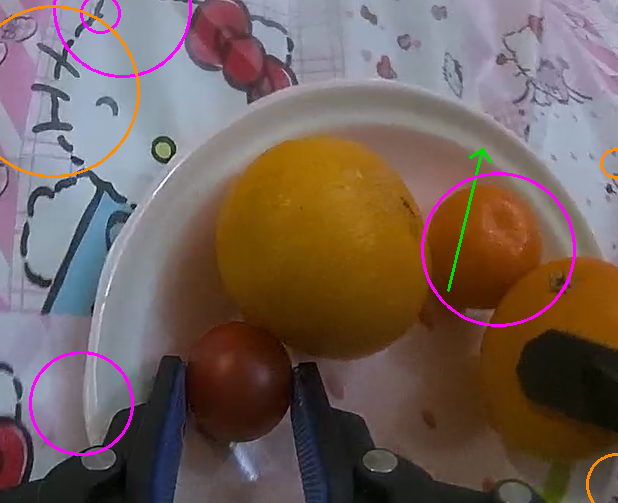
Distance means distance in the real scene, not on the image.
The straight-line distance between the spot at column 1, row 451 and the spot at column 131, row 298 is 5.8 centimetres.
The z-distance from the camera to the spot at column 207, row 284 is 13.0 centimetres.
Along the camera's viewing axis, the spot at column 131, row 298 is 11.3 centimetres out.
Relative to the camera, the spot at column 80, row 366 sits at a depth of 11.2 centimetres.
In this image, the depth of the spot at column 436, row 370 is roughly 15.7 centimetres.
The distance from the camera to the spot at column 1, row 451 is 9.3 centimetres.
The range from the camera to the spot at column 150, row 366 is 11.5 centimetres.
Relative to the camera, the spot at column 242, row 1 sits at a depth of 16.3 centimetres.
